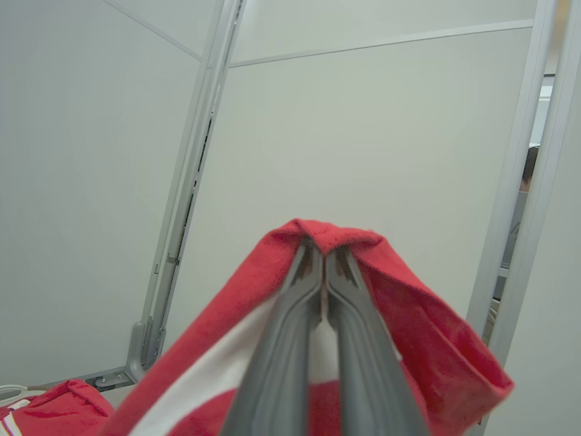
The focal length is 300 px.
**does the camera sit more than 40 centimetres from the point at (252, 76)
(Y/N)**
Y

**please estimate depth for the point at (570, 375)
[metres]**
0.370 metres

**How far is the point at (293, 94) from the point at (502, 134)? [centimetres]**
41.0 centimetres

